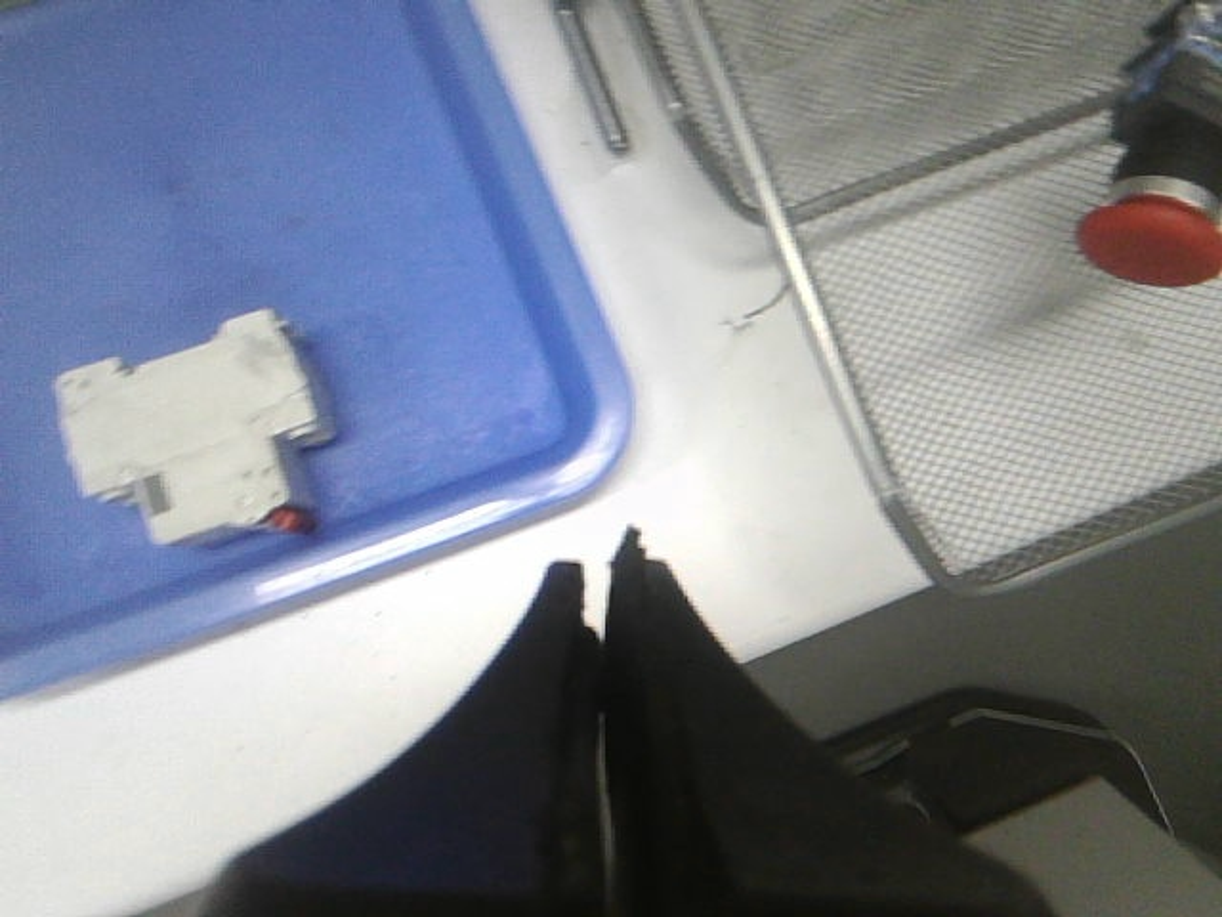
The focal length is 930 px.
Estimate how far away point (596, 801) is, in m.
0.080
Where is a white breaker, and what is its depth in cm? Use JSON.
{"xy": [193, 434], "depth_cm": 30.4}
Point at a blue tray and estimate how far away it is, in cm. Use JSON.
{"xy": [319, 161], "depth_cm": 36.1}
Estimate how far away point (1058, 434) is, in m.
0.353
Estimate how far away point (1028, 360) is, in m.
0.359
